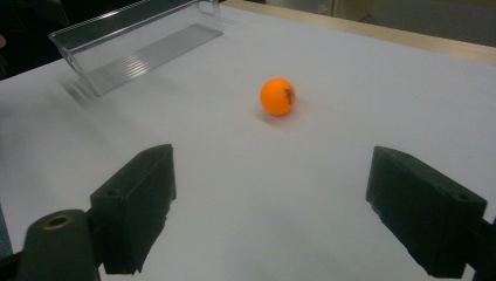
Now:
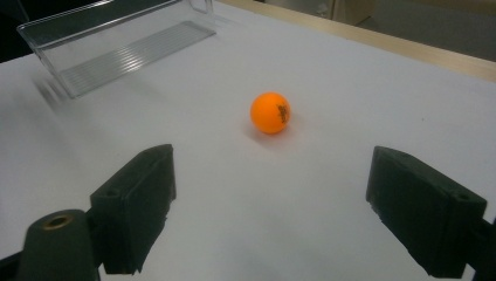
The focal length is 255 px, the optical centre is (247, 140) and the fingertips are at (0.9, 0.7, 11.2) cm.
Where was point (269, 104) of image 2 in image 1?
[276, 88]
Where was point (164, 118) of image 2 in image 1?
[181, 108]
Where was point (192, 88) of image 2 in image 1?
[205, 81]
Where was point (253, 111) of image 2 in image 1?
[262, 96]
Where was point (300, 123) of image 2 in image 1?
[305, 107]
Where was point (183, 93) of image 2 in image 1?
[197, 86]
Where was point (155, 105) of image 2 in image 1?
[173, 98]
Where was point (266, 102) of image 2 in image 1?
[274, 87]
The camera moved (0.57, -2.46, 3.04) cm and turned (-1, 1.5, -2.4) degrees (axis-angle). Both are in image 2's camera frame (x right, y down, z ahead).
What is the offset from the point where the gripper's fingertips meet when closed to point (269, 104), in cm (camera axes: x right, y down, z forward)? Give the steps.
Match in image 1: (276, 88)
Lens distortion: small
With the camera's turn undone = (276, 88) rotated by (1, -1.5, 2.4) degrees = (272, 85)
Shift in y = 85 - 104 = -19 px
Pixels from centre = 85 - 140 = -55 px
Depth = (focal length * move down - pixels from centre * move ahead) / shift = (255 * (-2.46) - (-55) * 3.04) / (-19) = (-627.3 - (-167.2)) / (-19) = -460.1 / (-19) = 24.2 cm
Right of the camera = (x - centre x) * depth / focal length = (269 - 247) * 24.2 / 255 = 2.1 cm
Down from the camera = (y - centre y) * depth / focal length = (104 - 140) * 24.2 / 255 = -3.4 cm
Offset = (right, down, depth) - fingertips = (2.1, -3.4, 24.2) - (0.9, 0.7, 11.2) = (1.2, -4.1, 13.0) cm
If I closed now, would that point be between the fingertips? no
